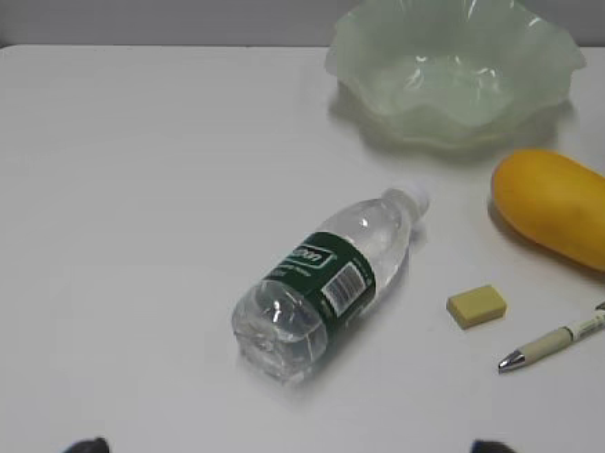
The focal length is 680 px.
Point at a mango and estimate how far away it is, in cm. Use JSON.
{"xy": [554, 200], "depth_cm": 46.1}
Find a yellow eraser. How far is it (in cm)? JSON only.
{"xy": [481, 304], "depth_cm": 44.8}
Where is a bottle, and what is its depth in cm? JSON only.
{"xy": [340, 270], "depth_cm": 40.8}
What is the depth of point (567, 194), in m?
0.458
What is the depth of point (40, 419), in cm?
40.6
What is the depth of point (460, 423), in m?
0.400
